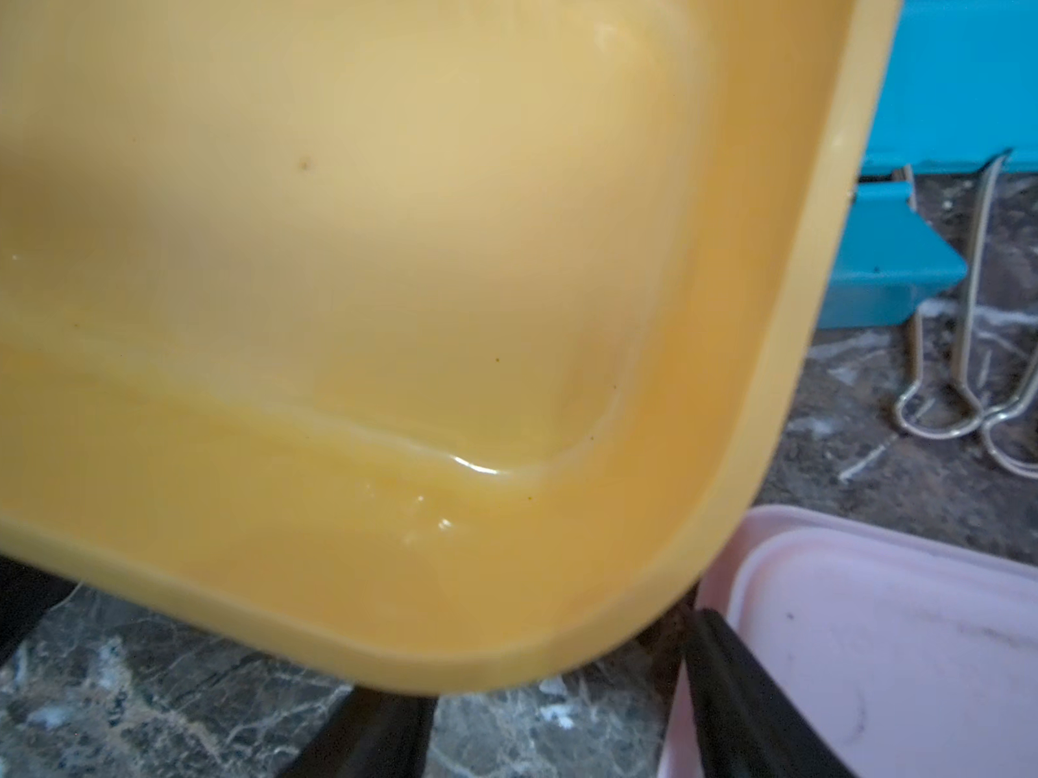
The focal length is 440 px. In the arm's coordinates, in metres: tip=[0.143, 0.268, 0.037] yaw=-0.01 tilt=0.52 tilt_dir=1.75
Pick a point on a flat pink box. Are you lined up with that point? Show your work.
Flat pink box: pixel (950, 641)
Spot straight below the gripper: (571, 585)
Offset right in the image ≈ 0.080 m
Offset up in the image ≈ 0.004 m
Image right, in the arm's axes = (cos(yaw), sin(yaw)) = (cos(-0.01), sin(-0.01)) = (1.000, -0.010)
Image up, in the arm's axes = (-sin(yaw), cos(yaw)) = (0.010, 1.000)
Move = offset right × image right + offset up × image up = 0.080 × (1.000, -0.010) + 0.004 × (0.010, 1.000) = (0.080, 0.003) m
New position = tip + move = (0.143, 0.268) + (0.080, 0.003) = (0.223, 0.271) m
Length of the move = √(0.080² + 0.003²) = 0.080 m
Lined up (within 0.02 m)? 0.080 ≥ 0.02, so no
